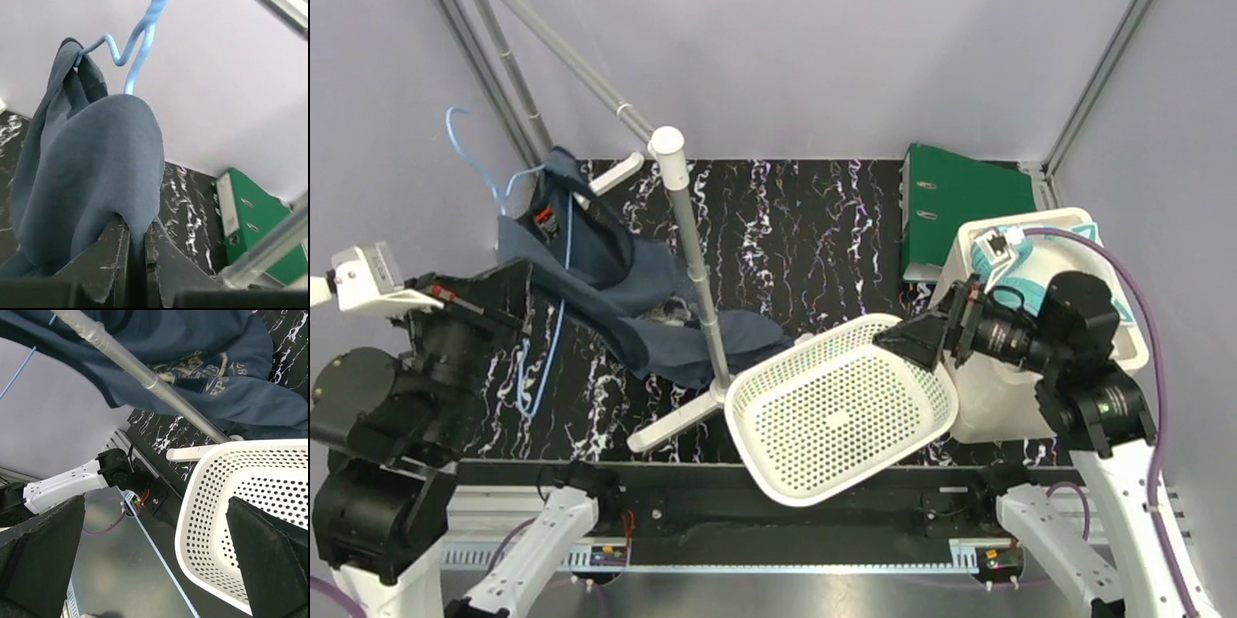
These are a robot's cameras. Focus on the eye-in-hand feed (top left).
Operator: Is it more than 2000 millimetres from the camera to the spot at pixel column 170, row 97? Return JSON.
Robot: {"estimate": false}
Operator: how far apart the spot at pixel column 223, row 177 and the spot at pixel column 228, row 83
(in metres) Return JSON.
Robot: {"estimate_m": 0.281}
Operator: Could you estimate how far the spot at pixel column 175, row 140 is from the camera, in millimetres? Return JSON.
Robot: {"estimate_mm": 969}
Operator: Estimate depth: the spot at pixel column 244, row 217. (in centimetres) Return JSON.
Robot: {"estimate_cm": 88.8}
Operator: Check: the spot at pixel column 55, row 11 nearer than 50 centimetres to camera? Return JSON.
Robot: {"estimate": false}
